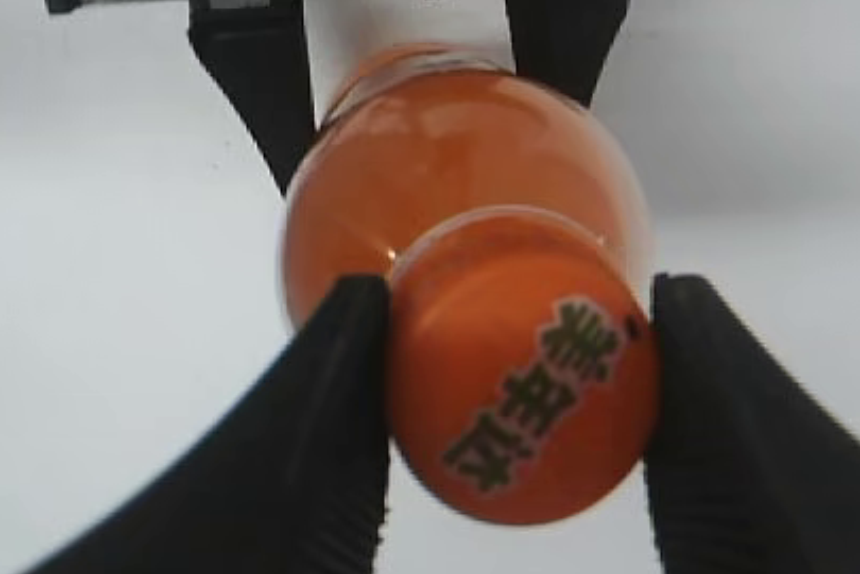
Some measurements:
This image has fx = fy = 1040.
The Euclidean distance from the gripper fingertips to the ribbed orange cap seen at x=521, y=353 is 0.8 inches.
For the jaws to reach the bottle seen at x=455, y=179, they need to travel 0.3 inches to the left, 0.4 inches up and 1.0 inches forward.
